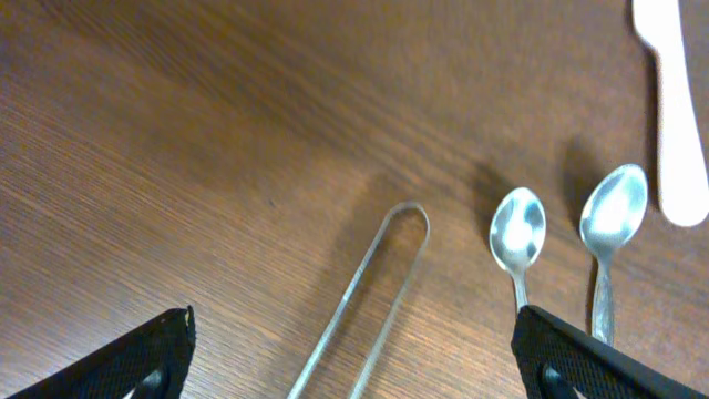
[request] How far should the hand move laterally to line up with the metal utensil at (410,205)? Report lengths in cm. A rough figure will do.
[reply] right 3
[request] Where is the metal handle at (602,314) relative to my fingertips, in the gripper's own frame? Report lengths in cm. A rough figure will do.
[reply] right 12, down 6, forward 6
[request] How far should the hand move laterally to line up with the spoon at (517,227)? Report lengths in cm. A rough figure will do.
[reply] right 8
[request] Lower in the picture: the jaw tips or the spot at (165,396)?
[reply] the spot at (165,396)
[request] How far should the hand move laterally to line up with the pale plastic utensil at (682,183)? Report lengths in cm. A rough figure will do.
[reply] right 16
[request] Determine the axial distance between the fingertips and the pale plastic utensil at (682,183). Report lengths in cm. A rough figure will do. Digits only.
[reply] 9
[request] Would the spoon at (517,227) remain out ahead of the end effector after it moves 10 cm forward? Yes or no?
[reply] no
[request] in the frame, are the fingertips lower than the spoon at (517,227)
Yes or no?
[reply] yes
